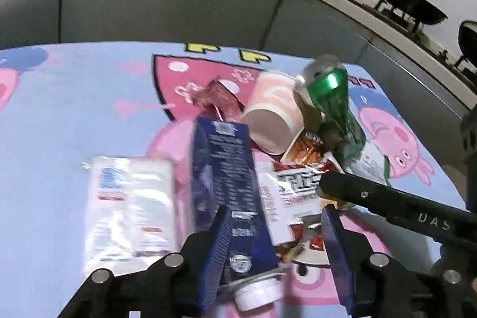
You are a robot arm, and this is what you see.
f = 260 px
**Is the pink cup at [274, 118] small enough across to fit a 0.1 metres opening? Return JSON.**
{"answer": true}

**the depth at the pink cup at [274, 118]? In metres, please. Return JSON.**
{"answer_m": 0.234}

